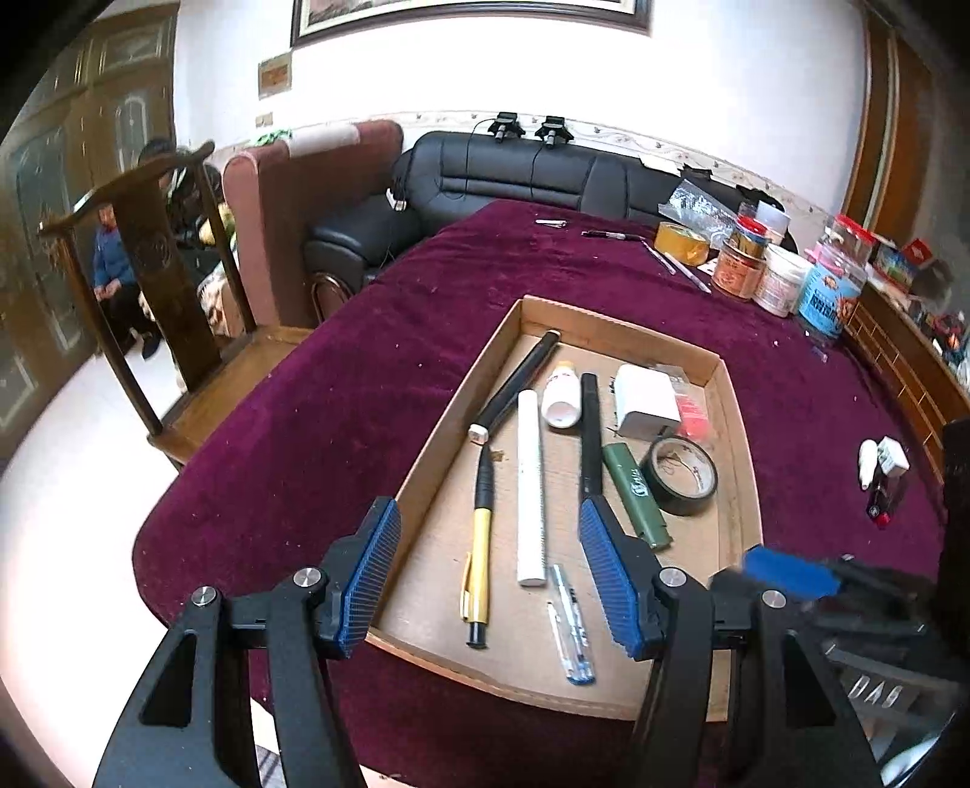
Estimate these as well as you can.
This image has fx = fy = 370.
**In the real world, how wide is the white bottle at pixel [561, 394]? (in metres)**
around 0.026 metres

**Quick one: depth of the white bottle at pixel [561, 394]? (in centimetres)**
around 24.9 centimetres

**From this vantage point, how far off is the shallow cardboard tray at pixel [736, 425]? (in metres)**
around 0.237 metres

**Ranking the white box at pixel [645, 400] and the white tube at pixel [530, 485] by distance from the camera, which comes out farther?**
the white box

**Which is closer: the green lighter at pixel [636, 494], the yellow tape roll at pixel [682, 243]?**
the green lighter

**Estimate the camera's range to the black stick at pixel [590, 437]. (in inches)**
around 9.6 inches

